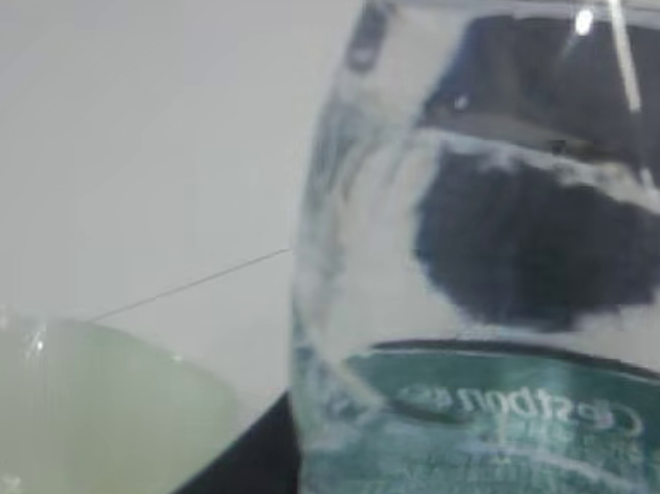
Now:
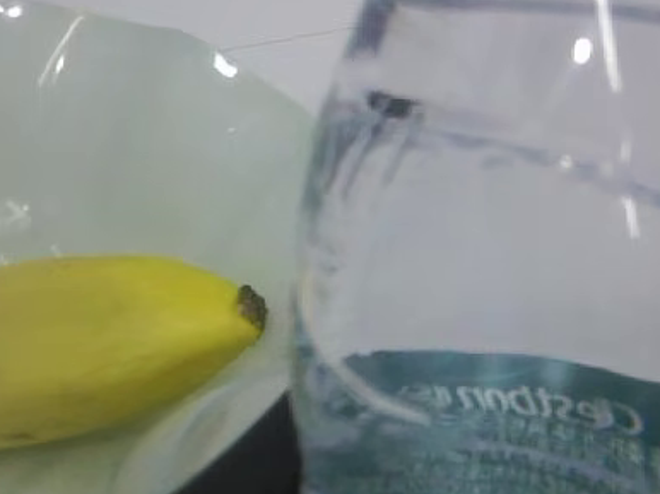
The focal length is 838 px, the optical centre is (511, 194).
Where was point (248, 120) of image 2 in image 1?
[184, 393]
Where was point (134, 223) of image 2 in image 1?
[102, 483]
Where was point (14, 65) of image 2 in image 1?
out of view
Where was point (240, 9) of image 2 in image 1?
[169, 253]
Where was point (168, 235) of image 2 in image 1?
[130, 490]
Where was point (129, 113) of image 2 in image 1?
[91, 396]
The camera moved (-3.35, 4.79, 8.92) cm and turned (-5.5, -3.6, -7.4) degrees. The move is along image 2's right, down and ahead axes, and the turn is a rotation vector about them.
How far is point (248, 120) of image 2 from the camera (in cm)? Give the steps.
In image 1: (184, 393)
Lens distortion: small
With the camera's turn undone = (184, 393) rotated by (5.5, 3.6, 7.4) degrees = (231, 268)
Parallax in y = 268 - 120 = 148 px
Pixels from centre = 268 - 194 = 74 px
Depth = (focal length * move down - pixels from centre * move ahead) / parallax = (838 * 4.79 - 74 * 8.92) / 148 = (4014.02 - 660.08) / 148 = 3353.94 / 148 = 22.7 cm
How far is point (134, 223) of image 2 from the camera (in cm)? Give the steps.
In image 1: (102, 483)
Lens distortion: small
With the camera's turn undone = (102, 483) rotated by (5.5, 3.6, 7.4) degrees = (148, 341)
Parallax in y = 341 - 223 = 118 px
Pixels from centre = 341 - 194 = 147 px
Depth = (focal length * move down - pixels from centre * move ahead) / parallax = (838 * 4.79 - 147 * 8.92) / 118 = (4014.02 - 1311.24) / 118 = 2702.78 / 118 = 22.9 cm
